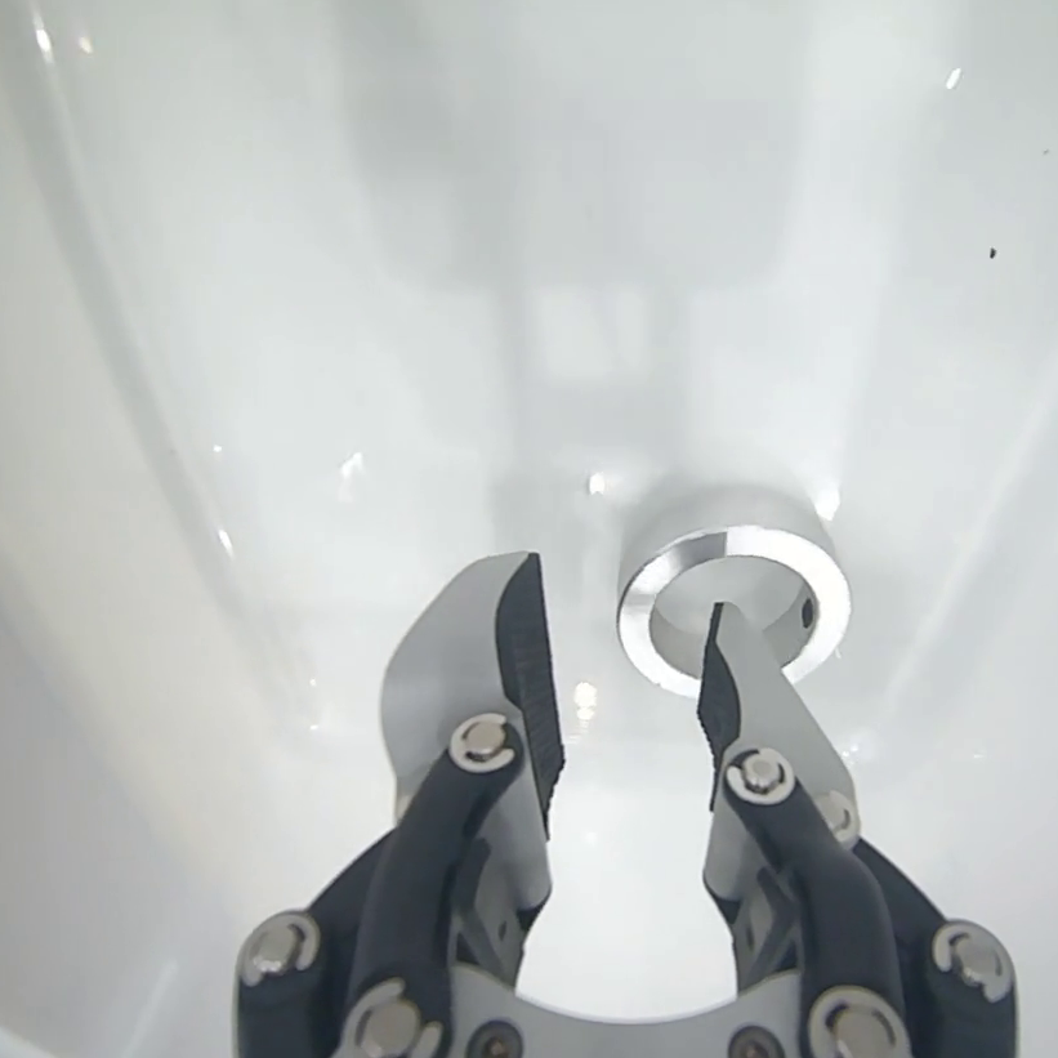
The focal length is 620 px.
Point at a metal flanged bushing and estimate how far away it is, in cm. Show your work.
Location: (755, 550)
Opposite edges: (618, 604), (843, 573)
Apparent size = sqrt((843 - 618)^2 + (604 - 573)^2) = 227 px
Actual size ≈ 4.7 cm
Depth = focal length * actual size / apparent size = 620 * 4.7 / 227 = 12.8 cm
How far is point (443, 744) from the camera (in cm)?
8.9
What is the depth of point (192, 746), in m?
0.185
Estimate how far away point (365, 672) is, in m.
0.162
